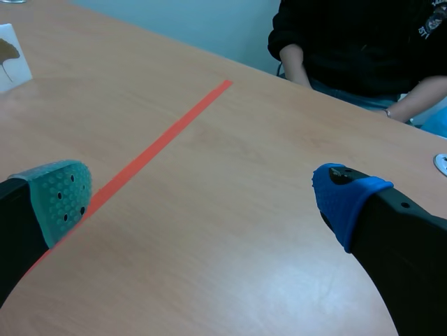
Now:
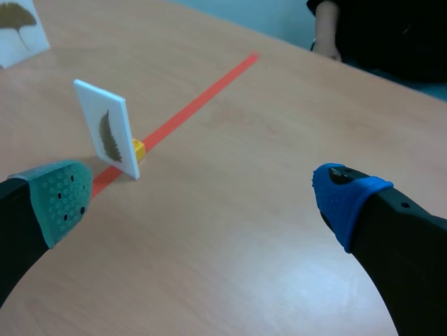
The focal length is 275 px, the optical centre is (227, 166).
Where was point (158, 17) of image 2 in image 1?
[136, 47]
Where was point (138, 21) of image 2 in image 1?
[117, 51]
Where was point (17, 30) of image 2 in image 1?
[1, 63]
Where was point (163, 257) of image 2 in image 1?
[155, 270]
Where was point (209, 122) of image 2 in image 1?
[190, 145]
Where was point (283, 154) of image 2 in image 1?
[258, 170]
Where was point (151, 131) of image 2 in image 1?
[137, 155]
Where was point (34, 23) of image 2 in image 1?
[18, 56]
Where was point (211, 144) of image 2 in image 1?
[192, 164]
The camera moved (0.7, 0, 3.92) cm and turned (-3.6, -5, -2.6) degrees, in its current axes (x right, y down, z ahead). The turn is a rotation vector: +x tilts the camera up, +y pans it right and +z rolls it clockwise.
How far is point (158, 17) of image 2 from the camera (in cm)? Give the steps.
Match in image 1: (136, 47)
Lens distortion: small
Corrected for the turn = (136, 47) rotated by (3.6, 5, 2.6) degrees = (166, 26)
Shift in y = 26 - 17 = 9 px, too small to triangulate
Depth ≈ 60.5 cm
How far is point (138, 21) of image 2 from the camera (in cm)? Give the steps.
Match in image 1: (117, 51)
Lens distortion: small
Corrected for the turn = (117, 51) rotated by (3.6, 5, 2.6) degrees = (147, 30)
Shift in x = 147 - 138 = 9 px, too small to triangulate
Depth ≈ 58.8 cm
